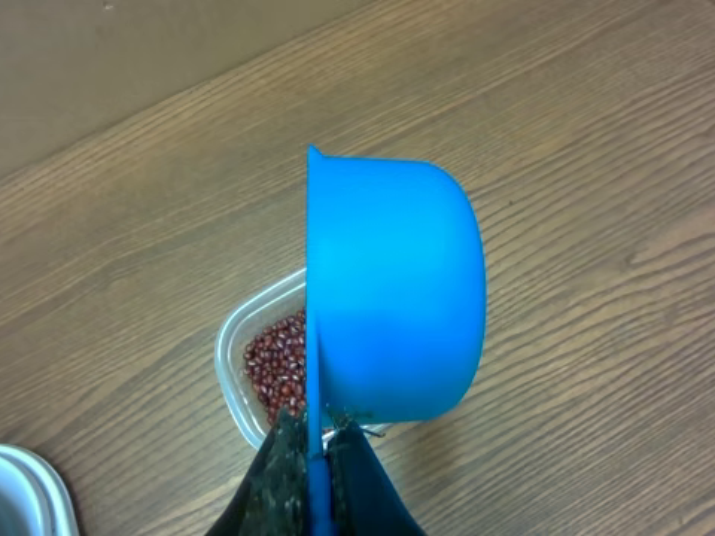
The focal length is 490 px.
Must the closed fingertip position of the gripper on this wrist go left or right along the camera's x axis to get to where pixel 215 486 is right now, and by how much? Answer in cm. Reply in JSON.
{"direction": "left", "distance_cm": 10.1}

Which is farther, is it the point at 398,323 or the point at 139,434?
the point at 139,434

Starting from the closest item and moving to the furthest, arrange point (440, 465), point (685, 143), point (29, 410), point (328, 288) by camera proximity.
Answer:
point (328, 288)
point (440, 465)
point (29, 410)
point (685, 143)

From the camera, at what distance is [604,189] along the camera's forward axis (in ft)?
1.423

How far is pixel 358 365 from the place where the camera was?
0.080 m

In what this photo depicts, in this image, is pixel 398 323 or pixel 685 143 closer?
pixel 398 323

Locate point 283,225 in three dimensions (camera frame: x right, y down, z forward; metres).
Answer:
(-0.067, -0.039, 0.436)

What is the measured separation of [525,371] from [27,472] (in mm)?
377

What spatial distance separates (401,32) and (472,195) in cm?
21.0

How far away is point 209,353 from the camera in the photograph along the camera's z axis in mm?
395

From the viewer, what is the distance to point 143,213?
1.470 ft

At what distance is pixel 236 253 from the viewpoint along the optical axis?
16.85 inches

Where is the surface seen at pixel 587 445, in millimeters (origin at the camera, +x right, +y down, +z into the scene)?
(166, 129, 358)

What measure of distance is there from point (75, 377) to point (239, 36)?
36.3cm

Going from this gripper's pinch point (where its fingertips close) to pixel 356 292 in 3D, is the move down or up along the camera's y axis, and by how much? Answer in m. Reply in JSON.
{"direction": "up", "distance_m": 0.030}

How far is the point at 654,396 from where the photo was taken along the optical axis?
0.368 m

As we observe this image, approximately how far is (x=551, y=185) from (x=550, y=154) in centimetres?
3.3

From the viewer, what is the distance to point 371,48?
50.8 cm

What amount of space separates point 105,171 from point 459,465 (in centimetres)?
42.1

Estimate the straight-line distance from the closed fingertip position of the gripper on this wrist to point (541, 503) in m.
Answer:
0.312

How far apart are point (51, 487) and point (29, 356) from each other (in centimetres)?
12.1

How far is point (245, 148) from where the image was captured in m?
0.470

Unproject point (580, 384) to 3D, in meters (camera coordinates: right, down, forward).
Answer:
(0.167, 0.088, 0.374)

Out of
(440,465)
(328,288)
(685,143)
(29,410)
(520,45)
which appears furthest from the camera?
(520,45)

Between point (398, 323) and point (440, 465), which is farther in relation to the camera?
point (440, 465)

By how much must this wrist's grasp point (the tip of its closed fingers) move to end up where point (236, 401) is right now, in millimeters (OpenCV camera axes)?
(-74, 53, 216)

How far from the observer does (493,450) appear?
14.13 inches
